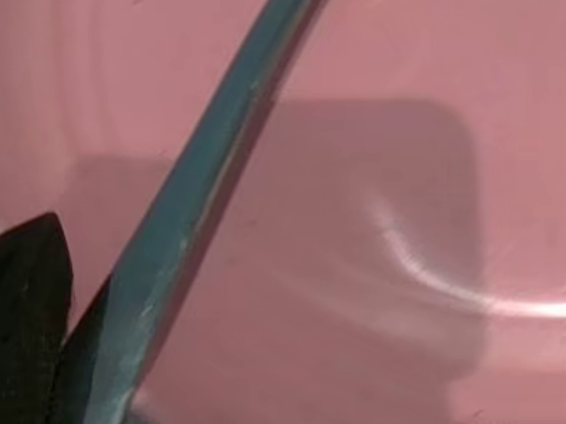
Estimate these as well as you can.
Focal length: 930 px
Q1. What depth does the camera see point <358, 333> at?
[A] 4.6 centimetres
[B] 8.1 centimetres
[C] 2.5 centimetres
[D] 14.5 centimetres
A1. D

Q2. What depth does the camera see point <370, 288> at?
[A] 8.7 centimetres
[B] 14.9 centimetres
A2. B

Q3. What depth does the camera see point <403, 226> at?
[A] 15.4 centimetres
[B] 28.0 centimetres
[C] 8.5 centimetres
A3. A

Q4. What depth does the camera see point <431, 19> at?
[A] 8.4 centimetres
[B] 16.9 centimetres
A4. B

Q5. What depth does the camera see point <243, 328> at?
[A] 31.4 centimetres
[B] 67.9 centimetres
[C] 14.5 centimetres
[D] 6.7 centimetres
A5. C

